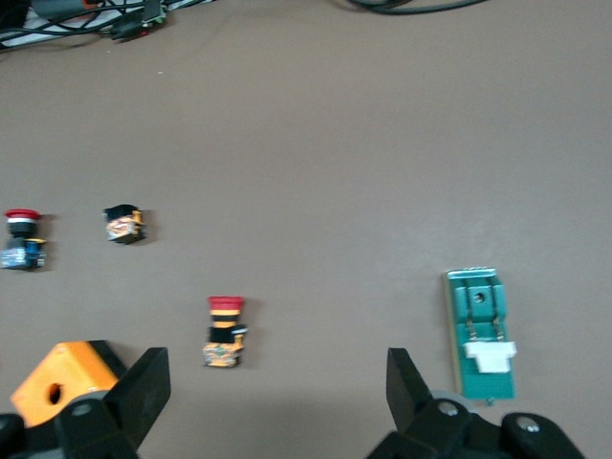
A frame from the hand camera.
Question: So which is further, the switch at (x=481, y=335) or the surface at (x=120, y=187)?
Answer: The surface at (x=120, y=187) is deeper.

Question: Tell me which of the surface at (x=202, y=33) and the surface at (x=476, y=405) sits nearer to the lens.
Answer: The closer one is the surface at (x=476, y=405).

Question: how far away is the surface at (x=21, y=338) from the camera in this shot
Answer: It's about 0.476m away.

